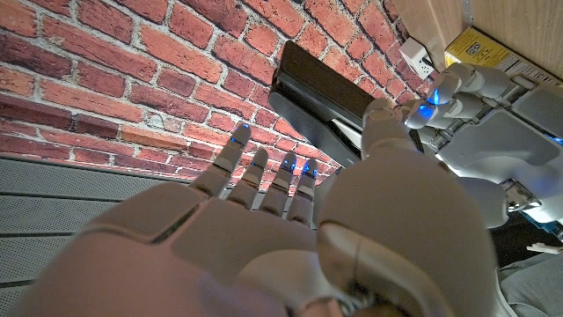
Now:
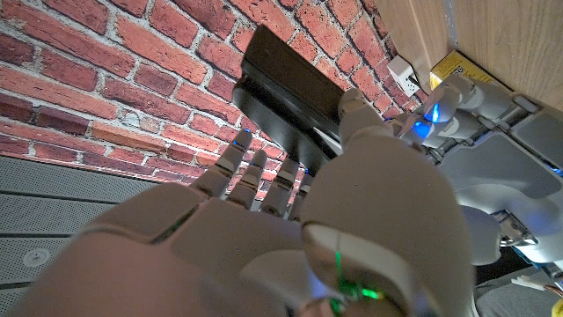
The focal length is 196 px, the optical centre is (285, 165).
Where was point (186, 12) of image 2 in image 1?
[201, 15]
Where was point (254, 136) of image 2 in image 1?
[268, 130]
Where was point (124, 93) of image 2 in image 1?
[148, 97]
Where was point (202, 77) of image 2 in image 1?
[218, 75]
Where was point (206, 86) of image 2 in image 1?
[222, 84]
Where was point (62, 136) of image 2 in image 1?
[96, 141]
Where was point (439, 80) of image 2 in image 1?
[454, 59]
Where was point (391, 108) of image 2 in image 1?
[405, 93]
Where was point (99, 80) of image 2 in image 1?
[127, 86]
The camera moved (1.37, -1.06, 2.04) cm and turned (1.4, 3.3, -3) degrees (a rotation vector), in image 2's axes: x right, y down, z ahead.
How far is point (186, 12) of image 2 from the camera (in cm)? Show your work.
In image 1: (201, 15)
Lens distortion: small, but non-square pixels can throw off triangulation
Depth ≈ 41.6 cm
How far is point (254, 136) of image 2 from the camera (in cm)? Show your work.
In image 1: (268, 130)
Lens distortion: small
Corrected for the turn = (268, 130) rotated by (-1.4, -3.3, 3) degrees = (258, 134)
Disparity in x = 258 − 254 = 4 px, too small to triangulate
Depth ≈ 72.7 cm
